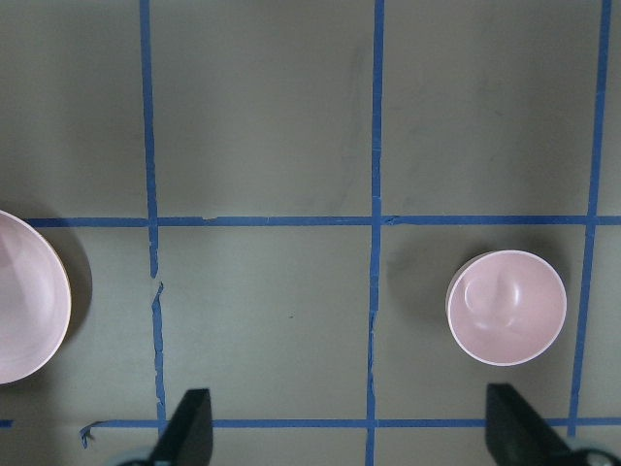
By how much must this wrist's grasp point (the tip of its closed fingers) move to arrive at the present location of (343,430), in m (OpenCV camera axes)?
(0.025, 0.171, 0.366)

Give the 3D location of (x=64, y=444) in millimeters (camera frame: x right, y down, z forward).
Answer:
(-290, 246, 526)

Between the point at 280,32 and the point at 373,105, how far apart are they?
0.399 ft

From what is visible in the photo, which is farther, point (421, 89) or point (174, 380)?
point (174, 380)

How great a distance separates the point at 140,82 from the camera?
0.473 m

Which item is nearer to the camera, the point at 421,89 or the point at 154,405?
the point at 421,89

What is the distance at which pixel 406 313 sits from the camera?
20.03 inches

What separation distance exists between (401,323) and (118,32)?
0.435 m

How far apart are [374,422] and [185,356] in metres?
0.231

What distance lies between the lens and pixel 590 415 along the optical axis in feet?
1.727

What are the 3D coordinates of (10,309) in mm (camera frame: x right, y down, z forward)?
(-335, 83, 499)

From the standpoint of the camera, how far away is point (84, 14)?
46.3 cm

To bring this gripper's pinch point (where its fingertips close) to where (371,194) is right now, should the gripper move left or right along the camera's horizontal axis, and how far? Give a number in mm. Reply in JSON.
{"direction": "right", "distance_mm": 52}

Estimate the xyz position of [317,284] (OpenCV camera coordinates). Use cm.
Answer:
(0.7, 5.6, 50.3)

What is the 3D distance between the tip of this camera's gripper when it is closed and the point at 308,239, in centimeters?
34.0

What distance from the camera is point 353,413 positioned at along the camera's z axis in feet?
1.717

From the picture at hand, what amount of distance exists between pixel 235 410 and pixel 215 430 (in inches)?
1.36

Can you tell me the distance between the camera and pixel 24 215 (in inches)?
19.28

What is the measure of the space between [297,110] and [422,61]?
14.0cm

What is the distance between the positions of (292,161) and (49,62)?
0.274 metres

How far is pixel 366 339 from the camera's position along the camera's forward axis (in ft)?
1.679

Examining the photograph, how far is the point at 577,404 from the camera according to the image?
0.525 m

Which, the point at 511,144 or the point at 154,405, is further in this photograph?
the point at 154,405

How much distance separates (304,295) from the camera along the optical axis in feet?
1.654

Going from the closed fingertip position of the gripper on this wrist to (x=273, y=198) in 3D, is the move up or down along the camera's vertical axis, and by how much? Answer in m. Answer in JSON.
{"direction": "up", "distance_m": 0.097}
